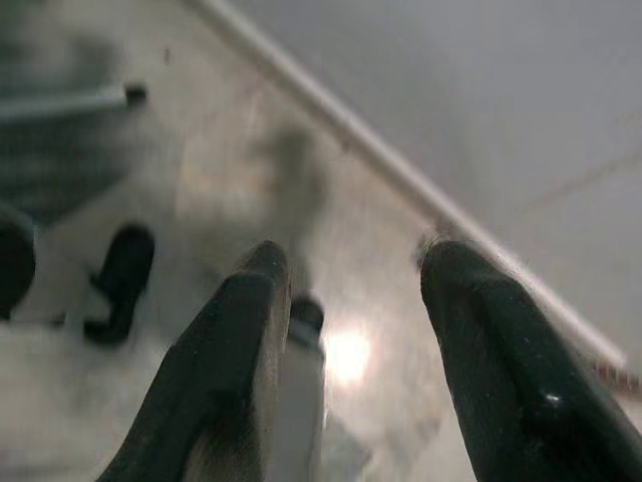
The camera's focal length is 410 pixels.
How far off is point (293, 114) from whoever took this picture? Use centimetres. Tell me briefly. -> Roughly 70.0 centimeters from the viewpoint.
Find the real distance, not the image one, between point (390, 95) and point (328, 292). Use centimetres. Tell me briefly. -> approx 33.0 centimeters
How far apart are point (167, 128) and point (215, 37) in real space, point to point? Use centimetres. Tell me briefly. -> Approximately 18.0 centimeters.
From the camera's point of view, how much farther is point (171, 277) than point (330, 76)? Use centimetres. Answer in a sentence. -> Depth difference is 11.4 centimeters.
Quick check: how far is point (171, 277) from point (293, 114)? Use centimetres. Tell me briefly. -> About 34.1 centimeters.
